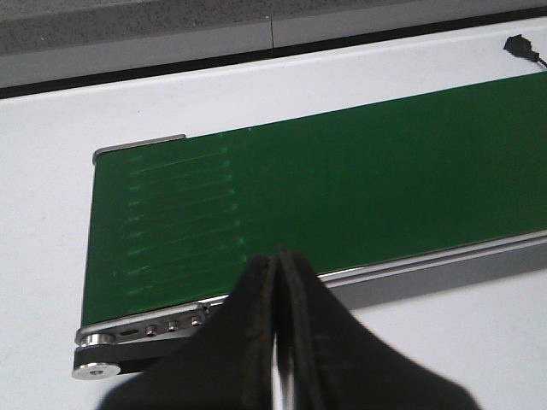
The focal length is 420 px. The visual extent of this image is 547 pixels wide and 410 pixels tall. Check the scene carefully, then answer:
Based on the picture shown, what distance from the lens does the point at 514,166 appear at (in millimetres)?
322

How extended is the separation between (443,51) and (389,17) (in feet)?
0.261

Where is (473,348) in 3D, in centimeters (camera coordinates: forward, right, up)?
(31.1, 14.7, -12.0)

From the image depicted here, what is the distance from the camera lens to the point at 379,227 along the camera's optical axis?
29.7 centimetres

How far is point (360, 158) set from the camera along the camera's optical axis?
337 millimetres

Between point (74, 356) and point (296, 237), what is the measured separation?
15.6cm

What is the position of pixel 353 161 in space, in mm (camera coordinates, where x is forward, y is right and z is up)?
(335, 63, 19)

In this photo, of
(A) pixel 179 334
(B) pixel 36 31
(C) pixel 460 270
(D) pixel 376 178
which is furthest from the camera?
(B) pixel 36 31

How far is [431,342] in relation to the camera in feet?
1.038

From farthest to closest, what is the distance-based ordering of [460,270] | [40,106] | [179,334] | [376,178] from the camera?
[40,106] > [460,270] > [376,178] > [179,334]

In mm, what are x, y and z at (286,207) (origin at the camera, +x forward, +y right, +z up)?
(312, 9, -16)

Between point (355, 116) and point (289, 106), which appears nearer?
point (355, 116)

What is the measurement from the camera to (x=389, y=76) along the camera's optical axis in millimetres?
502

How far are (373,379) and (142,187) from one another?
0.298m

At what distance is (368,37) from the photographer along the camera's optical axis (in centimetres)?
54.9

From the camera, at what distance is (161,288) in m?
0.278

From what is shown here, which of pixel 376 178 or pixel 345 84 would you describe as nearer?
pixel 376 178

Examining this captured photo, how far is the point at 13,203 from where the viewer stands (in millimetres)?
415

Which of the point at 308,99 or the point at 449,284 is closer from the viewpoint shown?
the point at 449,284

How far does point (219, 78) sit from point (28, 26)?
0.211m

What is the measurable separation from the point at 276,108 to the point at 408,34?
0.713ft

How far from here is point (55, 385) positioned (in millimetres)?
311

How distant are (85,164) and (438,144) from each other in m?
0.347
